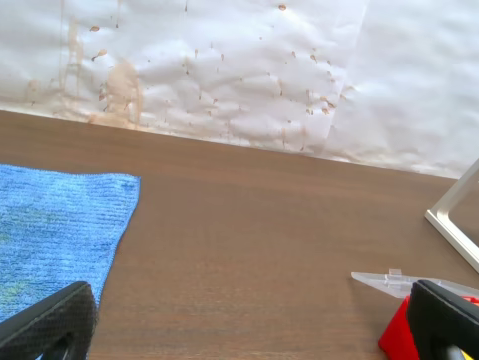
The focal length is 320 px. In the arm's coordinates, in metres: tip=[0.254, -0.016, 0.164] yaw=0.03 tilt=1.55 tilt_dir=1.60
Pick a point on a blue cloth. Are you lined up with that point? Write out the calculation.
Blue cloth: pixel (29, 223)
Where the gripper would land if lowered vertically: below the image
Error right in the image ≈ -0.205 m
Error up in the image ≈ 0.191 m
Image right, in the arm's axes = (cos(yaw), sin(yaw)) = (cos(0.03), sin(0.03)) = (1.000, 0.030)
Image up, in the arm's axes = (-sin(yaw), cos(yaw)) = (-0.030, 1.000)
Move = error right × image right + error up × image up = -0.205 × (1.000, 0.030) + 0.191 × (-0.030, 1.000) = (-0.211, 0.185) m
Target = tip + move = (0.254, -0.016) + (-0.211, 0.185) = (0.043, 0.169) m
Distance to move = √((-0.211)² + 0.185²) = 0.281 m
Lined up (within 0.02 m)? 0.281 ≥ 0.02, so no
